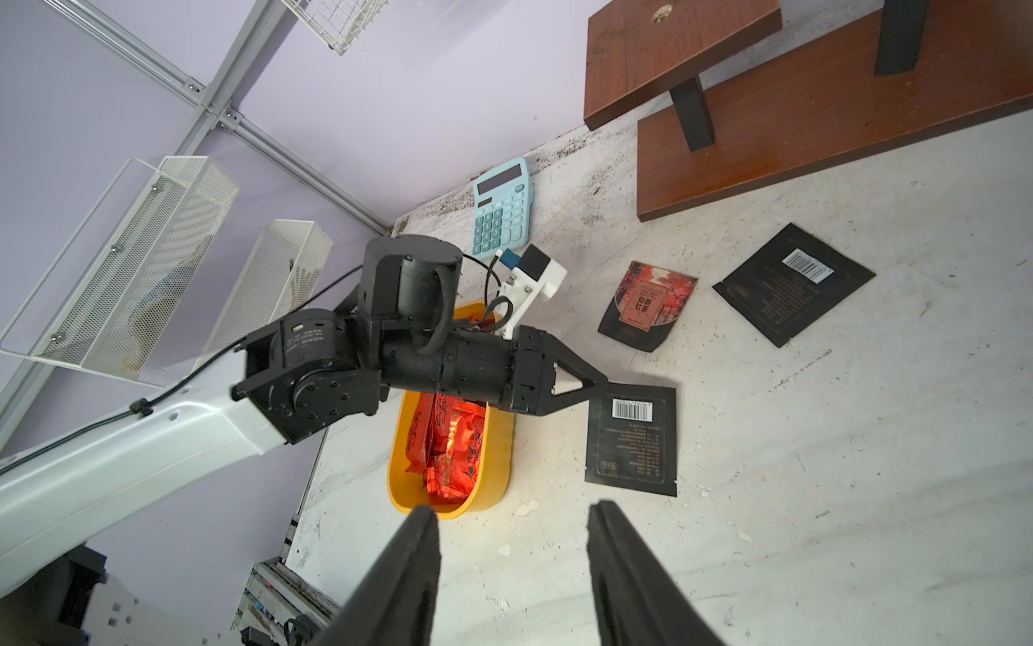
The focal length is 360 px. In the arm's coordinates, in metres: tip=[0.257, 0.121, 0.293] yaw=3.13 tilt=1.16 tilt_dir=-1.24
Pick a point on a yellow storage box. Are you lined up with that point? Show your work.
Yellow storage box: at (402, 491)
Spot straight below the gripper: (730, 555)
Offset right in the image ≈ -0.340 m
Offset up in the image ≈ 0.063 m
Image right, in the arm's axes = (cos(yaw), sin(yaw)) = (cos(3.13), sin(3.13)) = (-1.000, 0.012)
Image up, in the arm's axes = (-sin(yaw), cos(yaw)) = (-0.012, -1.000)
Move = offset right · image right + offset up · image up = -0.340 · (-1.000, 0.012) + 0.063 · (-0.012, -1.000) = (0.339, -0.067) m
Target = tip + move = (0.257, 0.121) + (0.339, -0.067) = (0.596, 0.054) m
Distance to move = √(0.339² + (-0.067)²) = 0.346 m
Lined up (within 0.02 m)? 0.346 ≥ 0.02, so no
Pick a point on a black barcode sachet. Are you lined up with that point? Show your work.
Black barcode sachet: at (631, 442)
Spot straight below the gripper: (730, 555)
Offset right in the image ≈ -0.061 m
Offset up in the image ≈ 0.088 m
Image right, in the arm's axes = (cos(yaw), sin(yaw)) = (cos(3.13), sin(3.13)) = (-1.000, 0.012)
Image up, in the arm's axes = (-sin(yaw), cos(yaw)) = (-0.012, -1.000)
Move = offset right · image right + offset up · image up = -0.061 · (-1.000, 0.012) + 0.088 · (-0.012, -1.000) = (0.060, -0.089) m
Target = tip + move = (0.257, 0.121) + (0.060, -0.089) = (0.317, 0.032) m
Distance to move = √(0.060² + (-0.089)²) = 0.107 m
Lined up (within 0.02 m)? 0.107 ≥ 0.02, so no
